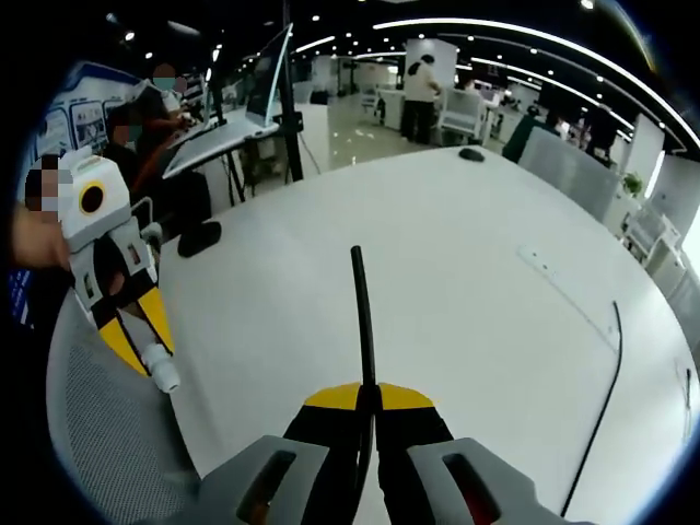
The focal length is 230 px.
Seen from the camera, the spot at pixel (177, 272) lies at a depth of 31.4 cm.
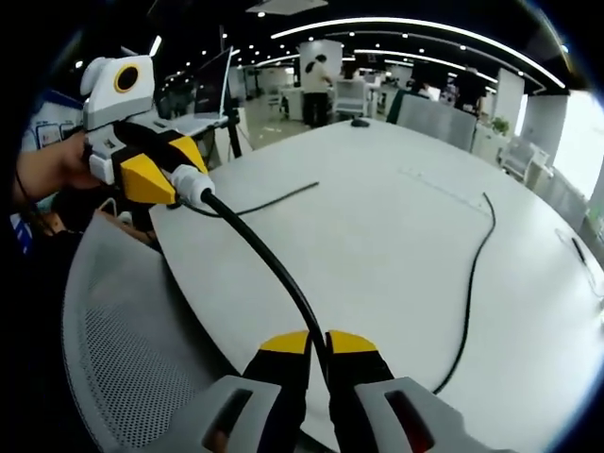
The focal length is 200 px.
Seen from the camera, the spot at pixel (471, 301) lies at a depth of 22.4 cm.
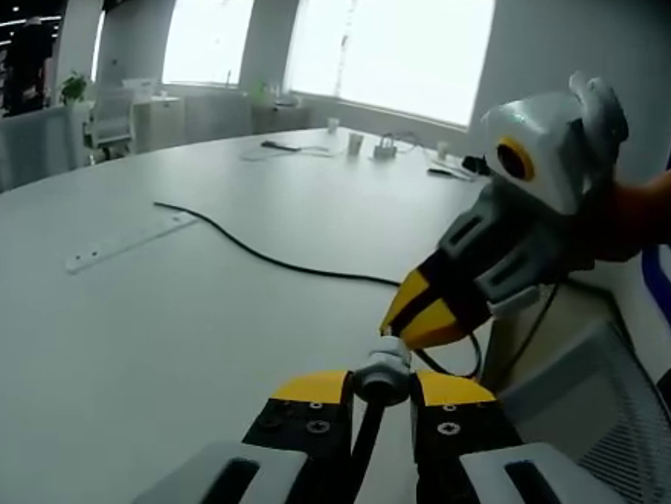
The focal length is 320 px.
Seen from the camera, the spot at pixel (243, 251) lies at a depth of 55.7 cm.
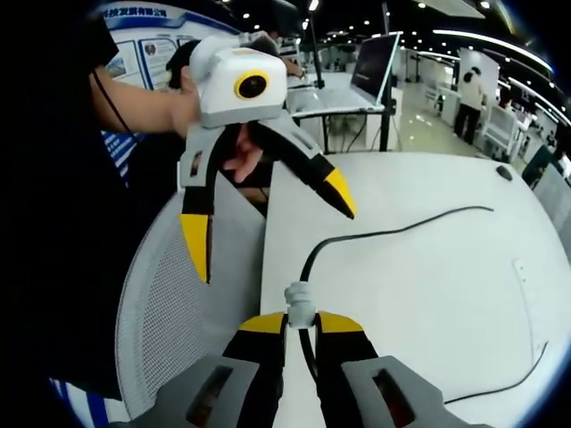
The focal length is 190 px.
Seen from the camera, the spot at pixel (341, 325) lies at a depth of 8.6 cm.
